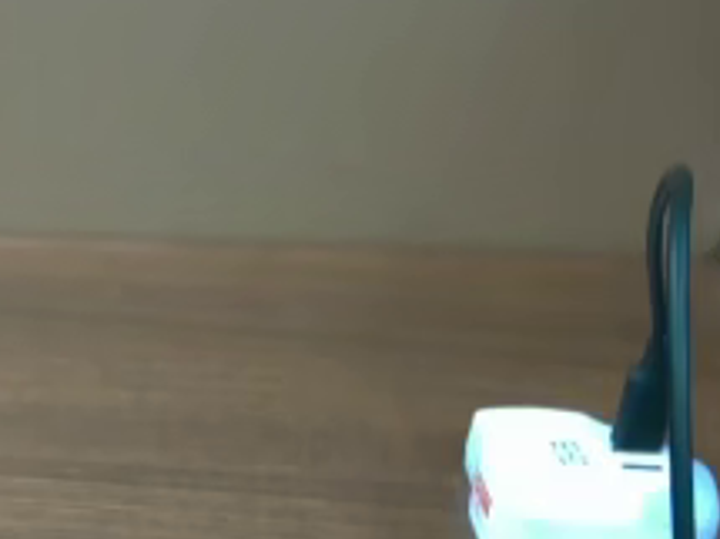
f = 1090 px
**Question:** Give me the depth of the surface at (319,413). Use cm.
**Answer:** 47.5

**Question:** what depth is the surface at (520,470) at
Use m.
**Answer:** 0.356

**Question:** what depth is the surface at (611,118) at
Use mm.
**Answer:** 642

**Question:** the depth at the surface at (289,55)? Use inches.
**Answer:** 23.5

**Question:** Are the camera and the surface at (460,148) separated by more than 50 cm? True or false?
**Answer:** True

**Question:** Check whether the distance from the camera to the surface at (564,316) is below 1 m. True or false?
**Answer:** True

